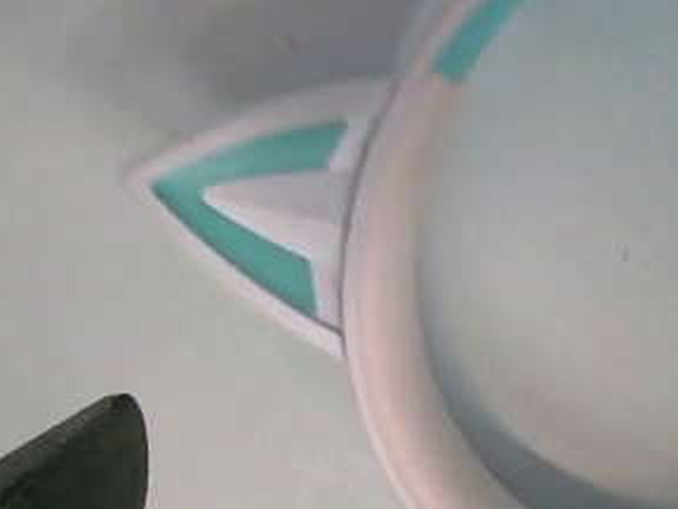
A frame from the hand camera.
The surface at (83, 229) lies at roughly 0.211 meters from the camera.
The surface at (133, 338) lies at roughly 0.218 meters from the camera.
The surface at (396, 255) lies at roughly 0.199 meters from the camera.
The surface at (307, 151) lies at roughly 0.188 meters from the camera.
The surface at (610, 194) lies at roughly 0.211 meters from the camera.
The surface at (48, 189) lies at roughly 0.208 meters from the camera.
